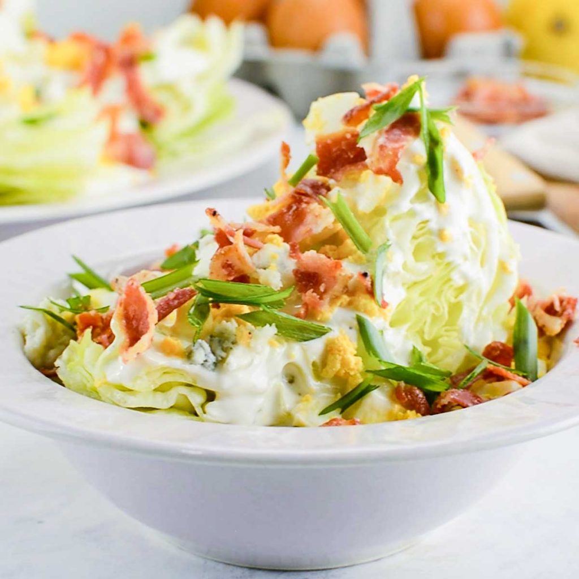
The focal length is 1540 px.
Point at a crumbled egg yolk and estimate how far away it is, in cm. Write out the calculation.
Position in the image: (341, 360)
Edge pixels: (333, 337), (351, 385)
Span in pixels = √((351 − 333)² + (385 − 337)²) = 51 px
Physical span ≈ 1.6 cm
Depth = focal length × physical span / span in pixels = 1540 × 1.6 / 51 = 48.3 cm
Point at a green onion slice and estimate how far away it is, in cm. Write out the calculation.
Position in the image: (241, 293)
Edge pixels: (195, 287), (289, 296)
Span in pixels = √((289 − 195)² + (296 − 287)²) = 94 px
Physical span ≈ 2.9 cm
Depth = focal length × physical span / span in pixels = 1540 × 2.9 / 94 = 47.5 cm
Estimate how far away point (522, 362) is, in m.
0.51
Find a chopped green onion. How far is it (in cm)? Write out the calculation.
Position in the image: (432, 151)
Edge pixels: (420, 82), (440, 202)
Span in pixels = √((440 − 420)² + (202 − 82)²) = 122 px
Physical span ≈ 4.0 cm
Depth = focal length × physical span / span in pixels = 1540 × 4.0 / 122 = 50.5 cm
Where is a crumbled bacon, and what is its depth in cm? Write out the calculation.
Position in the image: (135, 319)
Edge pixels: (135, 281), (135, 357)
Span in pixels = 357 − 281 = 76 px
Physical span ≈ 2.3 cm
Depth = focal length × physical span / span in pixels = 1540 × 2.3 / 76 = 46.6 cm
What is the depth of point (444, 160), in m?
0.51
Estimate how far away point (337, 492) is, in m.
0.44
